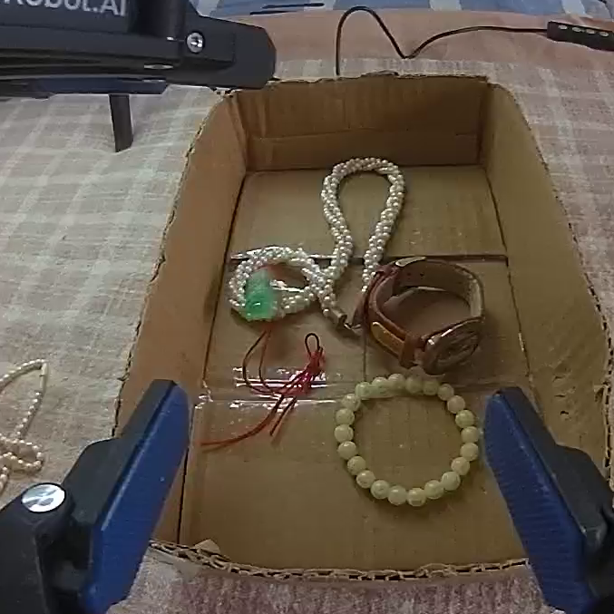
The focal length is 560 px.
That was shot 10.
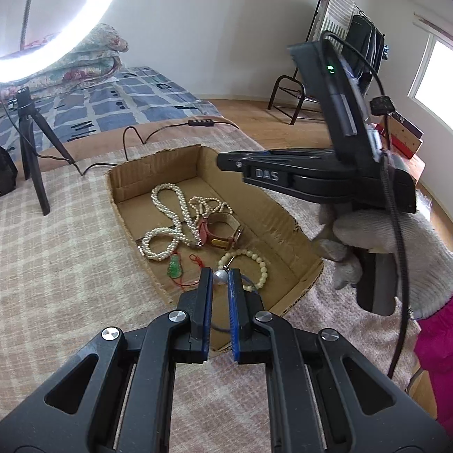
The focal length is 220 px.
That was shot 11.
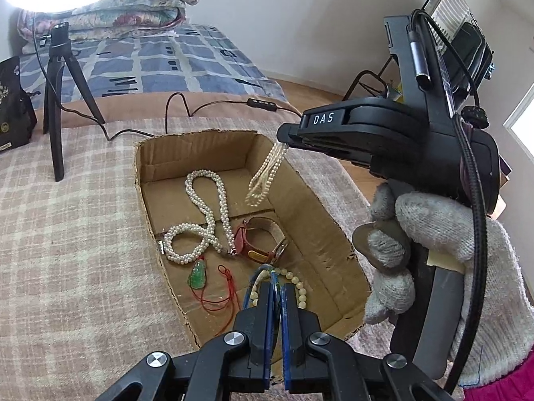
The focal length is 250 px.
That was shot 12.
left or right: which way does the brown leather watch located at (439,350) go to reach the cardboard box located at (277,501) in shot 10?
Left.
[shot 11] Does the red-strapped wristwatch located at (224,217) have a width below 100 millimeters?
Yes.
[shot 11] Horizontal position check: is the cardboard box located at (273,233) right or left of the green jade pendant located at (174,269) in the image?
Right.
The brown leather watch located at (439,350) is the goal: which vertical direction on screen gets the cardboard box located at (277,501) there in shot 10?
Up.
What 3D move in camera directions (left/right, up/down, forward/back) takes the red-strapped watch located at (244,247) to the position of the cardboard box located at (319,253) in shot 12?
Right by 81 millimeters / down by 10 millimeters / forward by 34 millimeters.
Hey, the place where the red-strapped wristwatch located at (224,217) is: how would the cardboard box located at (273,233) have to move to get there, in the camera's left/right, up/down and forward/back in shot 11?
Left by 66 millimeters / up by 21 millimeters / forward by 19 millimeters.
